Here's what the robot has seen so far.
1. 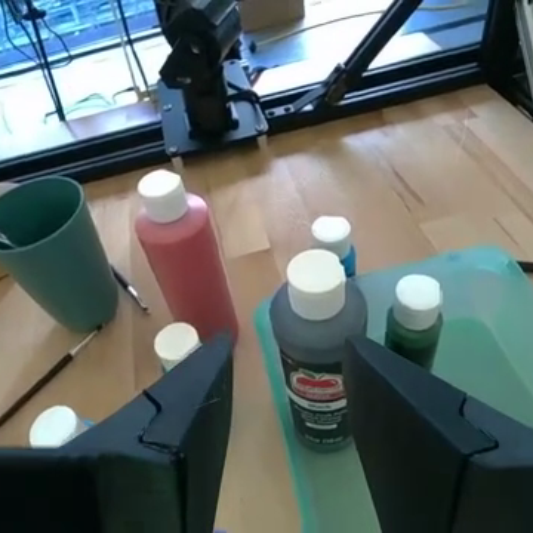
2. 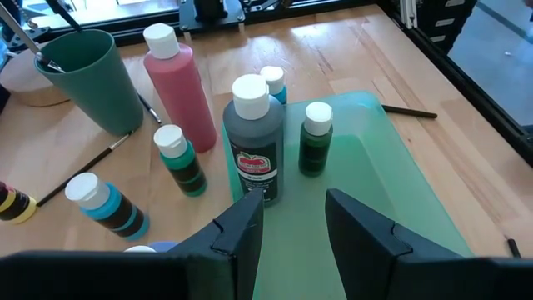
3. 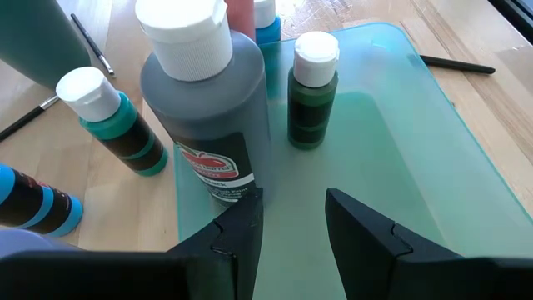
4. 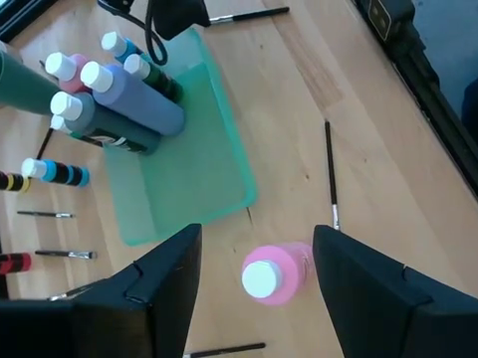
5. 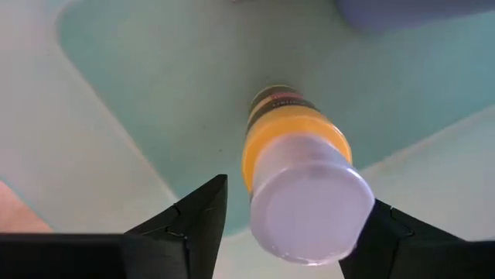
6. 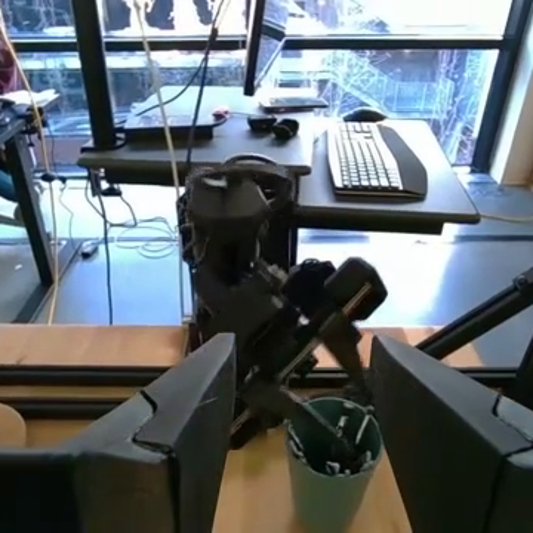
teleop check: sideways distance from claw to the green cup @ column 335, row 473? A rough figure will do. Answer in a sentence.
The left-right offset of the green cup @ column 335, row 473 with respect to the end effector is 2 inches right.
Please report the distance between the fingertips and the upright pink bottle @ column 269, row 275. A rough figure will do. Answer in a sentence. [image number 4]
The distance from the fingertips to the upright pink bottle @ column 269, row 275 is 6 inches.
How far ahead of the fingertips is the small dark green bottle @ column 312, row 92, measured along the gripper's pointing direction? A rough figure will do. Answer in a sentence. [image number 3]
Moving straight along its axis, the tool tip reaches the level of the small dark green bottle @ column 312, row 92 after 3 inches.
